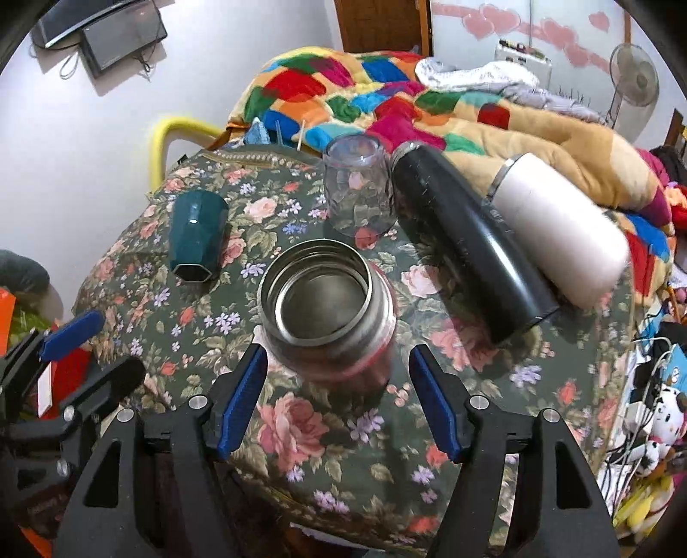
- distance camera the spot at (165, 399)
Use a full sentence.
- The distance between the lens and the spot at (165, 399) is 21.9 cm.
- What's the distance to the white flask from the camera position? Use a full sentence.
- The distance between the camera and the white flask comes out to 14.9 cm.
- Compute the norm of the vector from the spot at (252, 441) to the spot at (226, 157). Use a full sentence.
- distance from the spot at (252, 441) to the spot at (226, 157) is roughly 66.9 cm
